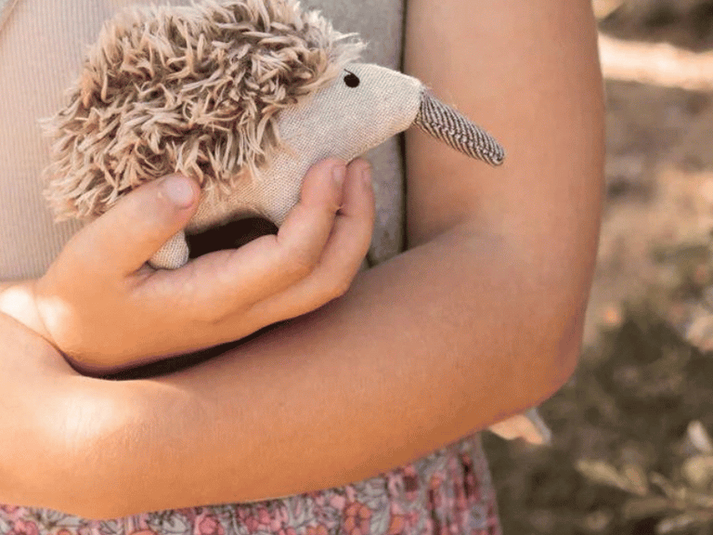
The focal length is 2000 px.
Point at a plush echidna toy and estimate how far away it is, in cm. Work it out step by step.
Pixel: (229, 110)
Edge pixels: (49, 125), (482, 129)
Apparent span = √((482 − 49)² + (129 − 125)²) = 433 px
True span ≈ 13.2 cm
Distance from the camera = focal length × true span ÷ apparent span = 2000 × 13.2 ÷ 433 = 61.0 cm
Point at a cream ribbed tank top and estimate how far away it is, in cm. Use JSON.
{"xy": [41, 75], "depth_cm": 69.4}
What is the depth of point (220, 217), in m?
0.63
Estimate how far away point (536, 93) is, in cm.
70.3
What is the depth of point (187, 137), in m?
0.60
